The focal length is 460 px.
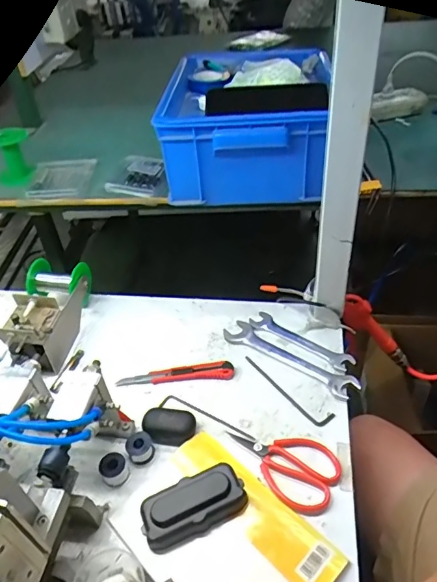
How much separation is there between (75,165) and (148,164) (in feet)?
0.436

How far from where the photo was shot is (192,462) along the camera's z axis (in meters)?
0.529

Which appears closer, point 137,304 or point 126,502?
point 126,502

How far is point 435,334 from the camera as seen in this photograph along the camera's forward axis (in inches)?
41.95

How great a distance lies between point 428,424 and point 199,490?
34.91 inches

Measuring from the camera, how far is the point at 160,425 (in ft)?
1.770

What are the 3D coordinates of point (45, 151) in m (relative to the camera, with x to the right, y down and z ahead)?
(-0.372, -0.302, 0.991)

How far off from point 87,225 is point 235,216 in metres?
1.122

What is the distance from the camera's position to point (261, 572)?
0.437 meters

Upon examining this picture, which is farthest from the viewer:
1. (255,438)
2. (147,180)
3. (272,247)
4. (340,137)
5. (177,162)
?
(272,247)

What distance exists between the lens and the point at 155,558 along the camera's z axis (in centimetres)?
45.6

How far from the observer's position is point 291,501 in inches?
19.07

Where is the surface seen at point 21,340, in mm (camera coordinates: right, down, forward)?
(-249, 63, 581)

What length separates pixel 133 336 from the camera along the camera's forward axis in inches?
26.89

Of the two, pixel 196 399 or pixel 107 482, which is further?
pixel 196 399

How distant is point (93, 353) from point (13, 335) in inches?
4.75

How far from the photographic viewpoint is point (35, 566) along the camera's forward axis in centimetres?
35.7

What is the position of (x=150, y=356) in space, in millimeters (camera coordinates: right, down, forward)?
(-97, 93, 658)

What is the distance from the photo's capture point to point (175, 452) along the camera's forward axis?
0.534 m

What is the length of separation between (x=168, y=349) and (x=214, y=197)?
0.750 feet

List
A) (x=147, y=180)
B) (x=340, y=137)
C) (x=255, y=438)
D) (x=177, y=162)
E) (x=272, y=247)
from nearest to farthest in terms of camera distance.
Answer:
1. (x=340, y=137)
2. (x=255, y=438)
3. (x=177, y=162)
4. (x=147, y=180)
5. (x=272, y=247)

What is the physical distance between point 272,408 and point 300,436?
0.048 m

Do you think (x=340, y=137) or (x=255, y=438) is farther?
(x=255, y=438)
